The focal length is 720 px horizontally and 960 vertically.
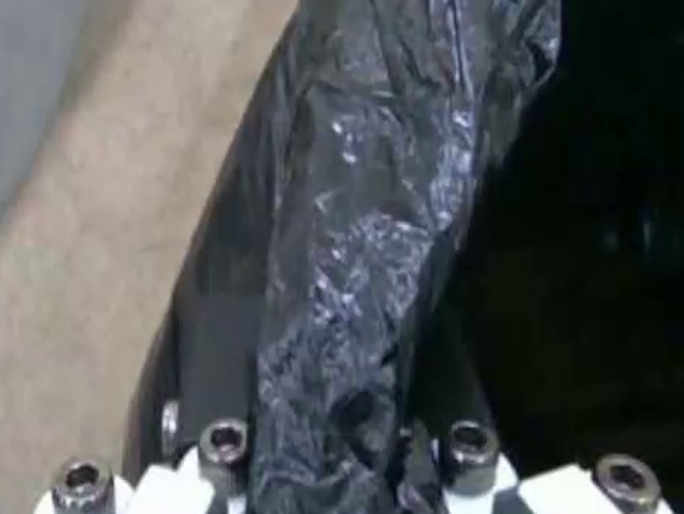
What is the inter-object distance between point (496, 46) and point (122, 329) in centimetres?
48.9

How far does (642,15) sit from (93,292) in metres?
0.480

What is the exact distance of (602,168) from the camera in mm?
210

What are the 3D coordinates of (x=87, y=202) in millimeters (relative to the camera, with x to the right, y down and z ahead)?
(-224, -36, 611)

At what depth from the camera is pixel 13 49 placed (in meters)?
0.550

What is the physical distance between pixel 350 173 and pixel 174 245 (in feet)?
1.695

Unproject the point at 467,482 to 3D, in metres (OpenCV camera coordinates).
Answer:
(0.016, 0.023, 0.100)

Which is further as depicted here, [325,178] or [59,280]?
[59,280]

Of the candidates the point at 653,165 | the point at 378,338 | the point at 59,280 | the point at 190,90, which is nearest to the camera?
the point at 378,338

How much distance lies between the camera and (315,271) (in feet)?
0.333

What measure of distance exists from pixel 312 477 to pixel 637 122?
0.145 meters

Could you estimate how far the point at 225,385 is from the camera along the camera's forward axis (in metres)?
0.110

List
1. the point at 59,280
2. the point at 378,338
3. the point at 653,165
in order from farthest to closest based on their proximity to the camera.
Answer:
the point at 59,280 → the point at 653,165 → the point at 378,338

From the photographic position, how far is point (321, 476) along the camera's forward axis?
0.302ft

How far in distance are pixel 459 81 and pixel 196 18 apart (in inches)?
26.46

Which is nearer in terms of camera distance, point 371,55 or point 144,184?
point 371,55

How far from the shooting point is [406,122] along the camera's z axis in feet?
0.362

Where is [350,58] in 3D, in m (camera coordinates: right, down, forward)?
(0.001, -0.023, 0.114)

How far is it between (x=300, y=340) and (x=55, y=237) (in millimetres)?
547

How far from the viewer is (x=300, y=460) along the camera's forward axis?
3.68 inches

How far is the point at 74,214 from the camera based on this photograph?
0.602m

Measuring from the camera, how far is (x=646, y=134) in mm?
205
